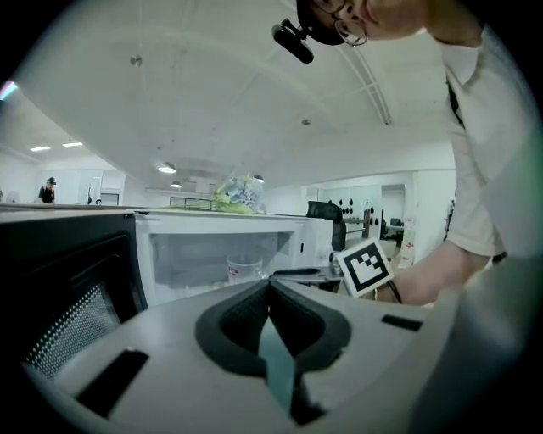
> What distance is the spot at (345, 214) from the camera at in metres? Answer in a sentence.
It's 4.70 m away.
> What distance is the spot at (275, 145) from the camera at in metres? Answer in a sentence.
It's 3.95 m away.
> What distance is the spot at (284, 208) from the camera at in metres? Answer in a sentence.
It's 5.41 m away.
> What distance is the spot at (165, 158) from the camera at in metres? Answer in a sentence.
It's 3.70 m away.
> What distance is the spot at (234, 116) from the camera at in metres? Answer in a sentence.
It's 2.63 m away.
> What distance is the spot at (342, 142) from the camera at in metres? Answer in a sentence.
It's 2.98 m away.
> how far between the spot at (284, 208) and the spot at (234, 116)
Answer in metres. Tell me briefly.
Around 3.80 m.
> Now find how far the spot at (165, 180) is from the spot at (345, 214). Answer in metres. Tell me briefly.
7.75 m
